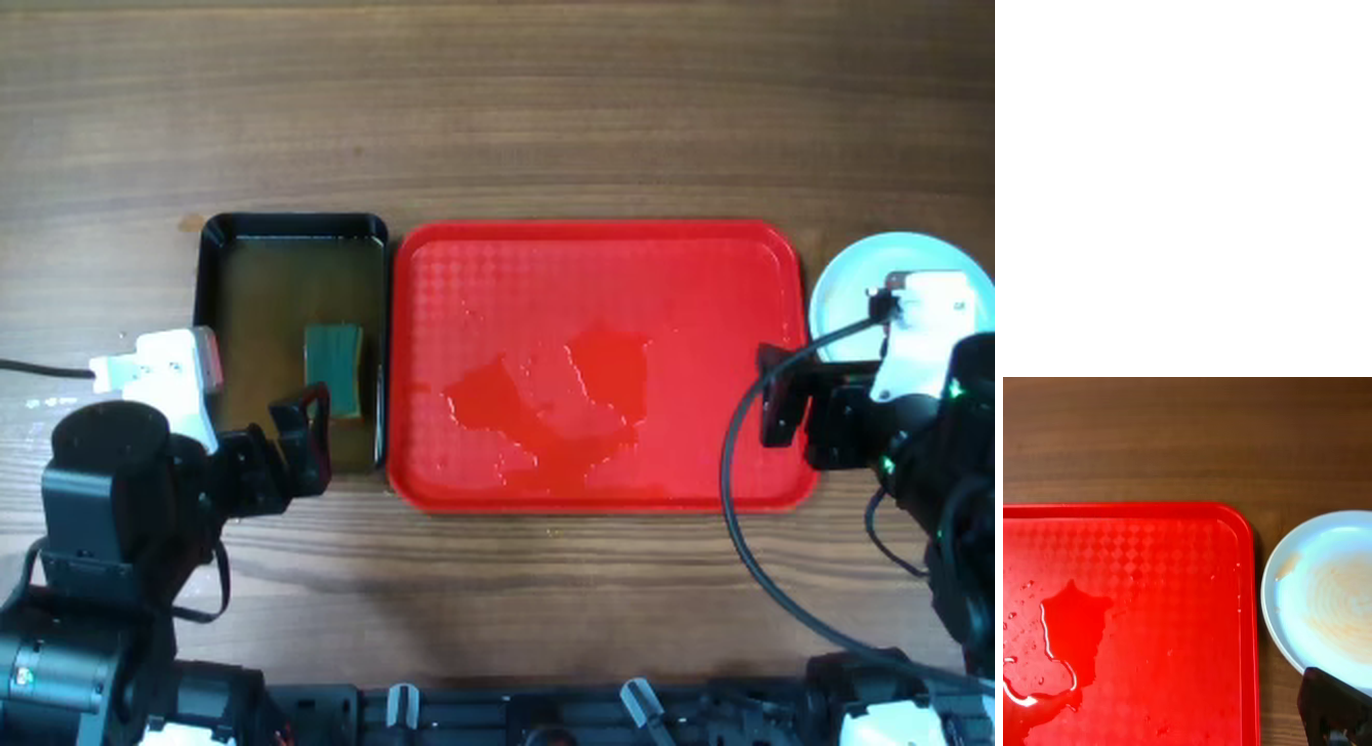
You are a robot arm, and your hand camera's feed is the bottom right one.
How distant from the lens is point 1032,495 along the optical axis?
44.0cm

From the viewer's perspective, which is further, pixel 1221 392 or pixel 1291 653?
pixel 1221 392

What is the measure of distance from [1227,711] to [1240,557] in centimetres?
16.0

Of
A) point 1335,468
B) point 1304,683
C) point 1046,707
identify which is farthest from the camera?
point 1335,468

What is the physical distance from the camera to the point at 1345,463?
1.443ft

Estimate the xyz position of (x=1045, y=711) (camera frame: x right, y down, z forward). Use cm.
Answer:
(-14.1, 15.0, 31.3)

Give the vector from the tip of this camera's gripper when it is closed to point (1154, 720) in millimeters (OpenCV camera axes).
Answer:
(-18, 115, 216)

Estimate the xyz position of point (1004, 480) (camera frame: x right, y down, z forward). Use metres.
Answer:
(-0.269, -0.121, 0.455)

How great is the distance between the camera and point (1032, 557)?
393 mm

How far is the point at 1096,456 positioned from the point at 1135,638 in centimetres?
27.5

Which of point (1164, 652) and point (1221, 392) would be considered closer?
point (1164, 652)

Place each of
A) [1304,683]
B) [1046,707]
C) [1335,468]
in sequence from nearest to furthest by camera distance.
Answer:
[1304,683]
[1046,707]
[1335,468]

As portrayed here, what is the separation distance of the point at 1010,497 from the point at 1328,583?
416mm

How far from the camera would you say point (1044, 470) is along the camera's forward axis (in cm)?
46.0

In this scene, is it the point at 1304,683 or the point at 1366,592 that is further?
the point at 1366,592

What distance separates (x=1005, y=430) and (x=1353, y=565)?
21.00 inches

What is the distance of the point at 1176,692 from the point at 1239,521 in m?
0.20

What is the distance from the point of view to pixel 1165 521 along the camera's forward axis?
1.347 feet

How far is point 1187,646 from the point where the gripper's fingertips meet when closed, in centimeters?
25.3

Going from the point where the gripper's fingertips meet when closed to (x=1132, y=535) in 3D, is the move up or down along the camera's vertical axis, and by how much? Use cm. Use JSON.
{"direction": "up", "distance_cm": 6.6}

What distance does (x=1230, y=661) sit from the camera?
0.33 meters

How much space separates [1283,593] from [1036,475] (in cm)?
36.7

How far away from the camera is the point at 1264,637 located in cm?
34.5

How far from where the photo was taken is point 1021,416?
51.8 centimetres

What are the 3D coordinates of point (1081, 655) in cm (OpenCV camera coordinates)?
(-11.2, 9.9, 33.8)

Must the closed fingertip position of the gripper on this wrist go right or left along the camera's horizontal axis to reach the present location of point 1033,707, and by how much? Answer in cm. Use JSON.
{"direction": "left", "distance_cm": 14.1}

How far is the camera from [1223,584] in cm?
37.1
